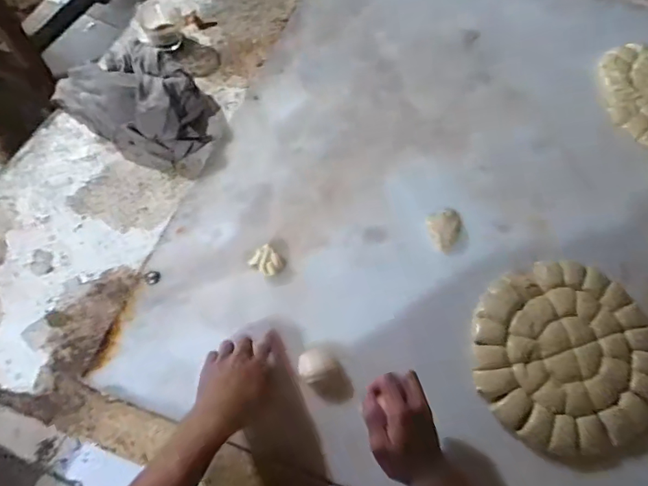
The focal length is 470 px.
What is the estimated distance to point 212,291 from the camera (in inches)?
29.27

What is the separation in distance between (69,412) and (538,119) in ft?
3.234

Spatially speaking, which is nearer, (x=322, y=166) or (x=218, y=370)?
(x=218, y=370)

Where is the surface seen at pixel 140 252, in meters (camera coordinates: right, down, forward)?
(-0.289, 0.015, 0.755)

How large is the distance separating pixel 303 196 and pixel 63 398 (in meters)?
0.455

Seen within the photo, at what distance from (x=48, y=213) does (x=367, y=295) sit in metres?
0.526

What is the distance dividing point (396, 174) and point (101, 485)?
4.454 ft

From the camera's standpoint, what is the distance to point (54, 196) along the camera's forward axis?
2.583ft

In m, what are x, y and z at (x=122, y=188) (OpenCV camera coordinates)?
(-0.337, -0.091, 0.803)

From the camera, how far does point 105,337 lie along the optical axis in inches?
27.33

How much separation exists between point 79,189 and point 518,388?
75.7 centimetres

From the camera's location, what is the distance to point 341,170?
32.51 inches

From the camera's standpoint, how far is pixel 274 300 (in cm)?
75.0

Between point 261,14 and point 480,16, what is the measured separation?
504 mm

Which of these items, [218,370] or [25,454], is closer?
[218,370]

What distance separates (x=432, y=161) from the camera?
828 mm

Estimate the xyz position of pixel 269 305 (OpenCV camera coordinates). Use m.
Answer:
(-0.086, 0.099, 0.748)

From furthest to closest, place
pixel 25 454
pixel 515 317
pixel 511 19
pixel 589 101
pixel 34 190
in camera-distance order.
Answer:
pixel 25 454
pixel 511 19
pixel 589 101
pixel 34 190
pixel 515 317

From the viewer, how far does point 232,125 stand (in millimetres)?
863

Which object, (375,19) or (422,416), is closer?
(422,416)

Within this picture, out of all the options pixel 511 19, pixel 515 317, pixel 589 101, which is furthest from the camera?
pixel 511 19

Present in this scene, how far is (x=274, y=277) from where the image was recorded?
750mm

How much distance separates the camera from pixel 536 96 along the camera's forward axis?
38.76 inches
